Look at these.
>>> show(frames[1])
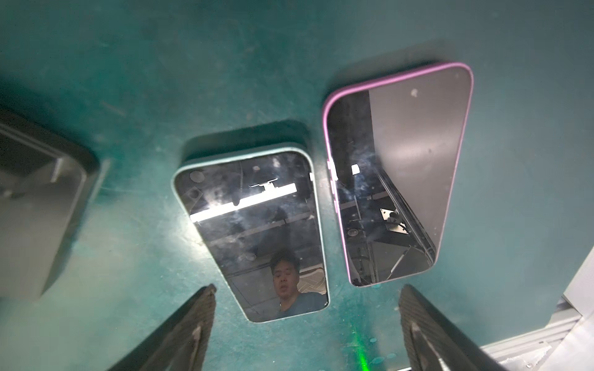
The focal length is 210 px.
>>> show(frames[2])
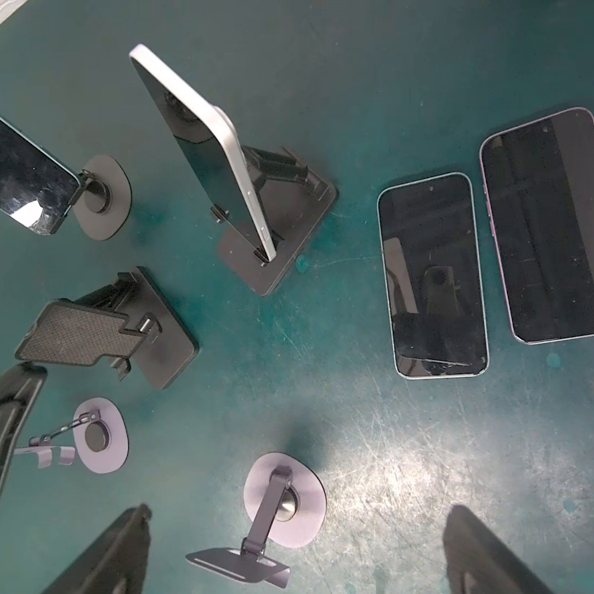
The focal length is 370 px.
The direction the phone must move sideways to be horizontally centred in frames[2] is left.
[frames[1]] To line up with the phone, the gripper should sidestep right.
